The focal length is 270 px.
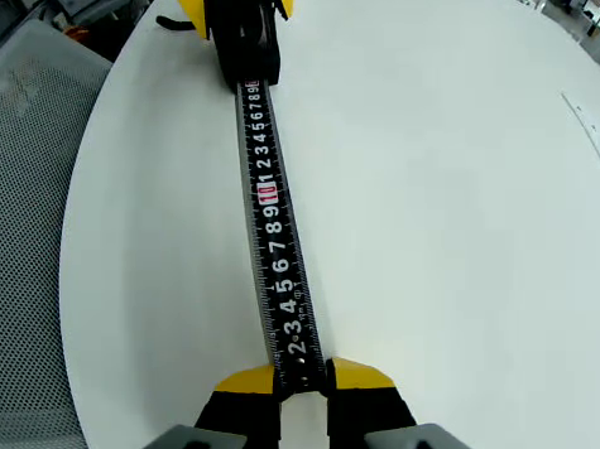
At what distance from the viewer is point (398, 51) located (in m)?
0.199

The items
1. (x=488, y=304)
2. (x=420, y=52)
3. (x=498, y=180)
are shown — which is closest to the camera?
(x=488, y=304)

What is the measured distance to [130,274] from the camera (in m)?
0.142

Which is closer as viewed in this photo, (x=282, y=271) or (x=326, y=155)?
(x=282, y=271)

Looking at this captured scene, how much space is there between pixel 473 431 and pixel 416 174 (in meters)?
0.167

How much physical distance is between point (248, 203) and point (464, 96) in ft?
0.649

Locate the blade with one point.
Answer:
(274,249)

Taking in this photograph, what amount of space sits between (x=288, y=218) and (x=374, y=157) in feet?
0.229

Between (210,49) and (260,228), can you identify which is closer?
(260,228)

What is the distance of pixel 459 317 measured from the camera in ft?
0.404

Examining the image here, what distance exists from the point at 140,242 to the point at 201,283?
0.053 meters

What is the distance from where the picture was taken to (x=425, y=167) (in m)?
0.155

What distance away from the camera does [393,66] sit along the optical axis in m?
0.190

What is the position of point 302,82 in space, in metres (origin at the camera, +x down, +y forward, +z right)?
(-0.109, 0.185, 0.001)

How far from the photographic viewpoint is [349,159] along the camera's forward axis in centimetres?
15.9

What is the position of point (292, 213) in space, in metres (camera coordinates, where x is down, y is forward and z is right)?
(-0.005, 0.135, -0.004)

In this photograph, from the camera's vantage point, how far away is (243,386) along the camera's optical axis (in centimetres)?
8.0

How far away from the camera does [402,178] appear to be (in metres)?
0.153
